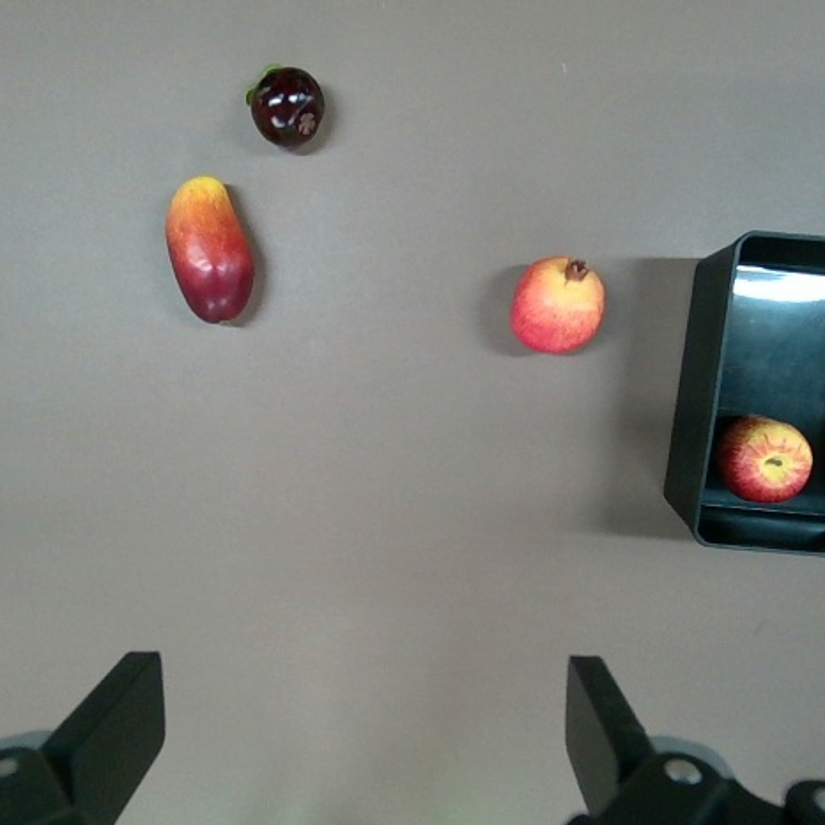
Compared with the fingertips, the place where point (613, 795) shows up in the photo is lower.
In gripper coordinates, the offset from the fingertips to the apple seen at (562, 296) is 13 cm to the right, 14 cm up and 39 cm forward.
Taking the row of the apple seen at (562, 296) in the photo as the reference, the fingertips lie below it.
